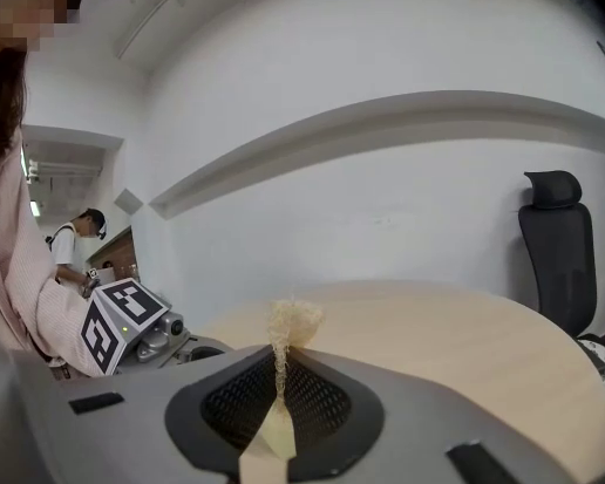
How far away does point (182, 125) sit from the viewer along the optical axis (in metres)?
0.883

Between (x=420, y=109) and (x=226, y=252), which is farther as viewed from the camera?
(x=226, y=252)

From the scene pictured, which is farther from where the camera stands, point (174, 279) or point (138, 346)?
point (174, 279)

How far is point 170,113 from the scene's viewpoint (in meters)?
0.922

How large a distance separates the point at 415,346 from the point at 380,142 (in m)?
0.782

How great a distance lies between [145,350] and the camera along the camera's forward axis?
10.0 centimetres

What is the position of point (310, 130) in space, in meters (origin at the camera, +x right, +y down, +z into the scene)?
(0.043, -0.504, 0.741)

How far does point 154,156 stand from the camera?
978mm

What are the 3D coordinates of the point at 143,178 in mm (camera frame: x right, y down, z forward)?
(-1191, -509, 1013)

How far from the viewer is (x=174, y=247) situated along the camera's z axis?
109.4 cm

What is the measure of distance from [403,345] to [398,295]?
27.9cm

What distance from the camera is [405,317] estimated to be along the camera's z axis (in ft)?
1.387

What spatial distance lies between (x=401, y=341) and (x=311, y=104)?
865mm

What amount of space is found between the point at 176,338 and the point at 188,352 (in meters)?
0.021

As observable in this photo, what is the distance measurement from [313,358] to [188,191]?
126.8cm

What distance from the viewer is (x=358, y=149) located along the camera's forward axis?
2.463ft

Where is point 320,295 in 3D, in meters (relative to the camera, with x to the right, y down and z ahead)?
(0.073, 0.211, 0.678)

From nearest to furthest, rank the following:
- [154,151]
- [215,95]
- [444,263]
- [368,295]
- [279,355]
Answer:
[279,355] < [368,295] < [444,263] < [215,95] < [154,151]

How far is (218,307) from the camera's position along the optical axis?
102.4 cm

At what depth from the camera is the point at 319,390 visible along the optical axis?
2.66 inches

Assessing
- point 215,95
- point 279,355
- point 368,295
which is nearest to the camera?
point 279,355

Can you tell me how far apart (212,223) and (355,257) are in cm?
82.3

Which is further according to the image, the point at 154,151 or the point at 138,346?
the point at 154,151
